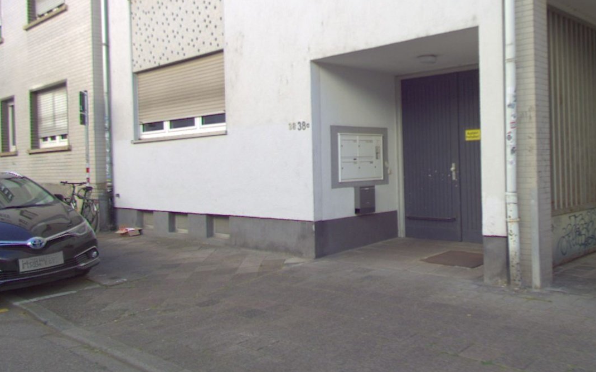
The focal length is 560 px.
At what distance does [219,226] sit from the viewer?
9.71m

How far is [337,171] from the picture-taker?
315 inches

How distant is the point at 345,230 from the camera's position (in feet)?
26.9

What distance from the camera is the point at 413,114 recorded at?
28.6ft

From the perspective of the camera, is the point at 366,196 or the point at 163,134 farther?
the point at 163,134

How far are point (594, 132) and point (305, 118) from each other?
12.7ft

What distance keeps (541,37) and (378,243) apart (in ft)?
13.7

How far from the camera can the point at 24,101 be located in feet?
50.2

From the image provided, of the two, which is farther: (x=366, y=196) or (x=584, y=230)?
(x=366, y=196)

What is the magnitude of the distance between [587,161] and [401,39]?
9.40 ft

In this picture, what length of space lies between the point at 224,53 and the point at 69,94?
5.63 meters

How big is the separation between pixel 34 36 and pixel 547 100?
13252 mm

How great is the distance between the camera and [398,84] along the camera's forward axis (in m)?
8.89

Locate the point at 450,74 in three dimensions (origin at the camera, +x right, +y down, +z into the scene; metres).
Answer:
(2.31, -1.63, 8.16)

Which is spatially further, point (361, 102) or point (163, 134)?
point (163, 134)

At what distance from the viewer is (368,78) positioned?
27.9 feet

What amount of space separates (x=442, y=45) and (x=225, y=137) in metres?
3.92

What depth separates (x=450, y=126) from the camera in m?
8.23

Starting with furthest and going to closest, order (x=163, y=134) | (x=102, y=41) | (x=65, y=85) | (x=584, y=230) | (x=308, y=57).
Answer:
(x=65, y=85) > (x=102, y=41) > (x=163, y=134) > (x=308, y=57) > (x=584, y=230)

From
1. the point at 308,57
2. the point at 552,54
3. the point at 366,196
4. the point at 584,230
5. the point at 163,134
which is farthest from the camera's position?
the point at 163,134

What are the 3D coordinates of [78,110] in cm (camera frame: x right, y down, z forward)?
(-476, -163, 1283)

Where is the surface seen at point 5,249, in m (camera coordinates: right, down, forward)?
(-3.28, 0.69, 6.80)

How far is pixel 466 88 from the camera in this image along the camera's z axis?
799 centimetres
